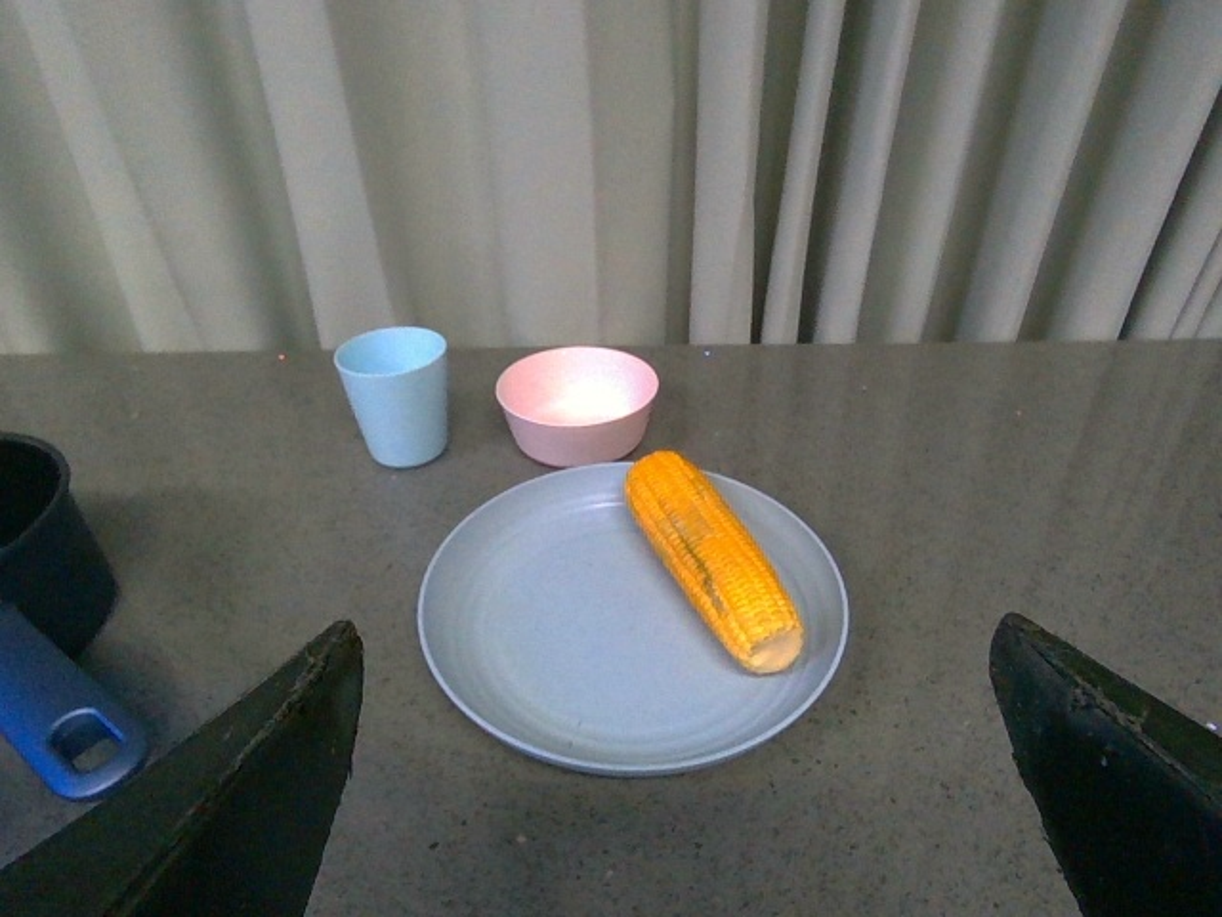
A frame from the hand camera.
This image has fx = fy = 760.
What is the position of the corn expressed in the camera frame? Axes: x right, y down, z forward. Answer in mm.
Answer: (54, 45, 397)
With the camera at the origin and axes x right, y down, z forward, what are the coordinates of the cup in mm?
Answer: (-147, -48, 509)
